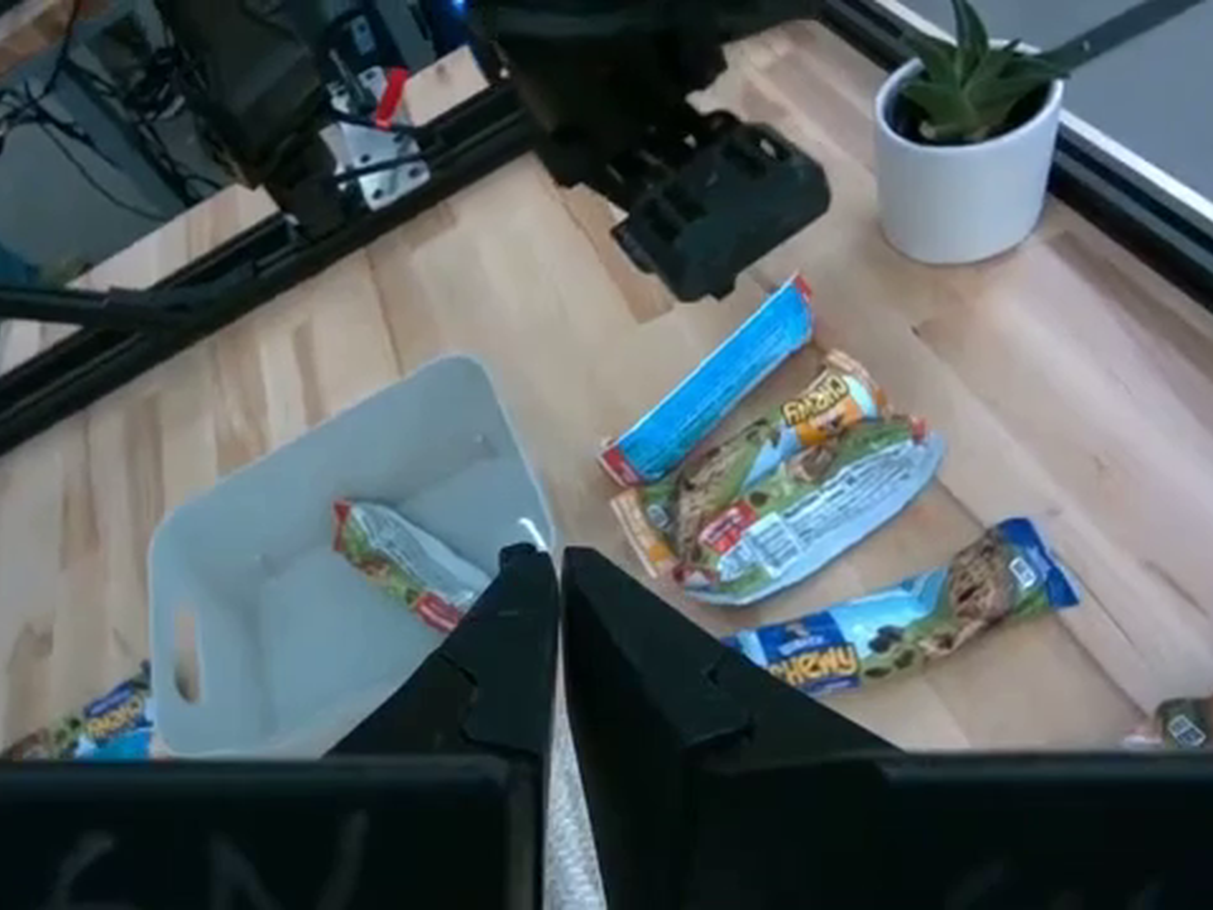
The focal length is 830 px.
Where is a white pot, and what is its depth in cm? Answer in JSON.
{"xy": [961, 190], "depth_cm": 37.1}
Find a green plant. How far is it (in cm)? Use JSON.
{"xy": [979, 77], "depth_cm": 35.7}
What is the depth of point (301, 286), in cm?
62.3
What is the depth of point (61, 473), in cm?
61.8
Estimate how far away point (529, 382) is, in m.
0.48
